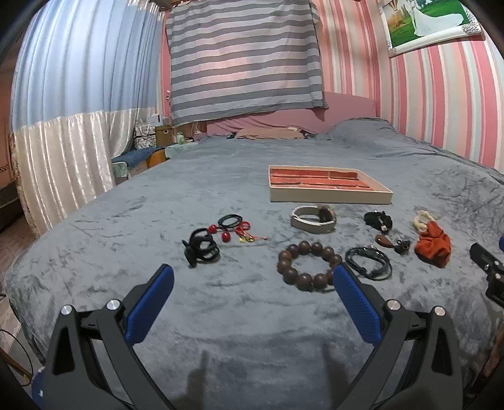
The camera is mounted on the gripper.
Taking the beige watch as reference, the grey plush bed cover @ (235,338) appears on the left side in the photo.
The way the grey plush bed cover @ (235,338) must go, vertically in the frame, to land at the beige watch is up.
versus the grey plush bed cover @ (235,338), the beige watch in camera depth: farther
